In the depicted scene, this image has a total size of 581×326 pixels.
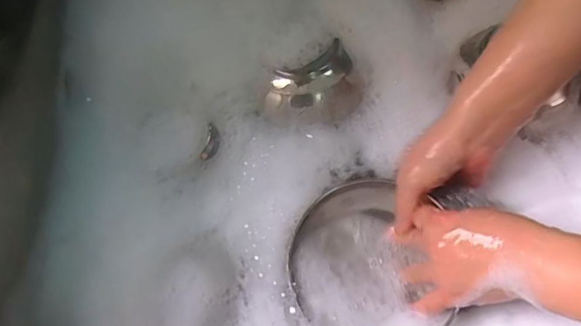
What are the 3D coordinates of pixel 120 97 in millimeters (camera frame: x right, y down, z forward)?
(-156, -60, 419)

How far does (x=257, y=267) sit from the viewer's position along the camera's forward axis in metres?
0.388

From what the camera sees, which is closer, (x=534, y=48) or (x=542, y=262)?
(x=542, y=262)

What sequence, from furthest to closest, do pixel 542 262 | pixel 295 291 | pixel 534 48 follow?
1. pixel 295 291
2. pixel 534 48
3. pixel 542 262

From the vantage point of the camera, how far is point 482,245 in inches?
12.81

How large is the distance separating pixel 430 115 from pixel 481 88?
0.072m

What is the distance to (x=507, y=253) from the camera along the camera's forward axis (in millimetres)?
314

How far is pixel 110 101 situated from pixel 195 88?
0.077 meters

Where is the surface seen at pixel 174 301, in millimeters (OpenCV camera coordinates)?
(-95, 114, 370)

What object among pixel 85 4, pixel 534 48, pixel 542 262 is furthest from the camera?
pixel 85 4

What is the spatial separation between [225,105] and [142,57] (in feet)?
0.290

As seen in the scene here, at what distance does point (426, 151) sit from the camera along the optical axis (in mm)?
373

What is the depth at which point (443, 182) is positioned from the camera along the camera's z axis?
14.65 inches

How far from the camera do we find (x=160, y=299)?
0.368 metres

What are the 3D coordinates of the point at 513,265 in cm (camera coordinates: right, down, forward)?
(15.4, 7.1, 30.9)

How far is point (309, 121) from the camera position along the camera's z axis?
43.5cm

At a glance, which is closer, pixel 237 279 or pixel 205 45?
pixel 237 279

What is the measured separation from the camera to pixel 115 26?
430 mm

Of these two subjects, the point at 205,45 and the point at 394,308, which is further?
the point at 205,45

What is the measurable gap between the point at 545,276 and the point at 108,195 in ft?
1.143

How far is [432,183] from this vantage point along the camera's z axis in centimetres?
37.1

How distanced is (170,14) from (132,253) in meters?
0.225

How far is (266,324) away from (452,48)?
0.315 meters
